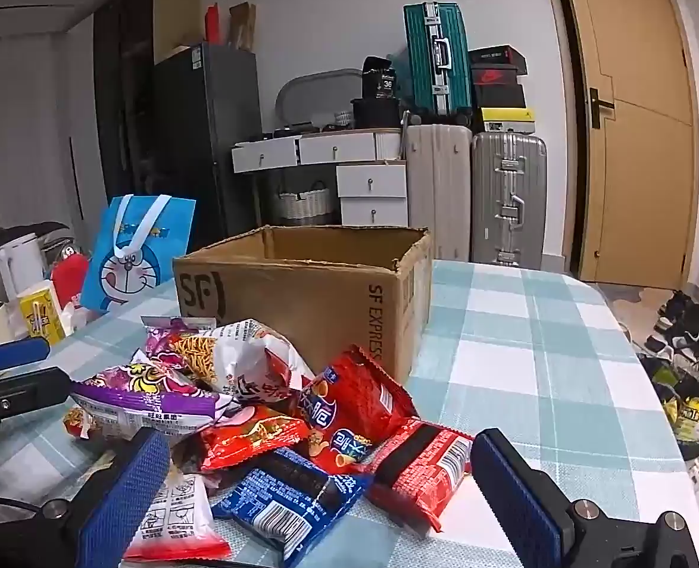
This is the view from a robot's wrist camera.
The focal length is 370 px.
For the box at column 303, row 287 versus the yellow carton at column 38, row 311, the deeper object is the yellow carton.
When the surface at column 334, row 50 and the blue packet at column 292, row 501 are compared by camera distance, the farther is the surface at column 334, row 50.
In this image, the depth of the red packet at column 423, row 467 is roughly 7 in.
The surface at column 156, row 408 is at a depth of 8 in.
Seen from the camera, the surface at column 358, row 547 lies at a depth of 7 in.
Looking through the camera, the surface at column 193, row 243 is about 96 in away.
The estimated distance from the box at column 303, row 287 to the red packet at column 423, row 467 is 6 in.
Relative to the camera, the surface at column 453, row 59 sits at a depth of 63 in.
